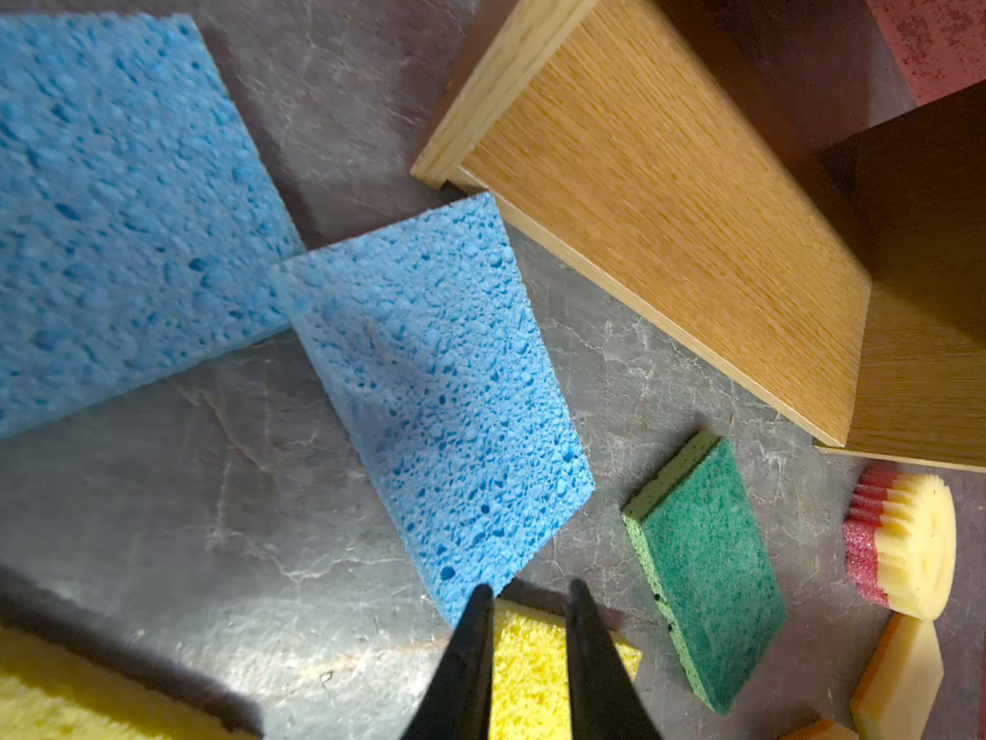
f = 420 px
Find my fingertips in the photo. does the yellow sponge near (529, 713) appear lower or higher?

Lower.

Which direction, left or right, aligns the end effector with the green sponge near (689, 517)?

Right.

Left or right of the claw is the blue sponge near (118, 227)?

Left.

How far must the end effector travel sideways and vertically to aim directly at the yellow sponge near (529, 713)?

Right 1mm, down 89mm.

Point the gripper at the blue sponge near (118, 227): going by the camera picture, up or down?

Up.

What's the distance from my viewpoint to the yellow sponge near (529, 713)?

About 155mm.

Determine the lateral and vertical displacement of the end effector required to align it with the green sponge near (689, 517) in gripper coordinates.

Right 79mm, down 63mm.

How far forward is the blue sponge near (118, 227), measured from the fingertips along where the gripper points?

About 42mm.

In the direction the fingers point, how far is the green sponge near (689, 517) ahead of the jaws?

About 88mm.

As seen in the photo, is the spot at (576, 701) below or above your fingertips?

Below.

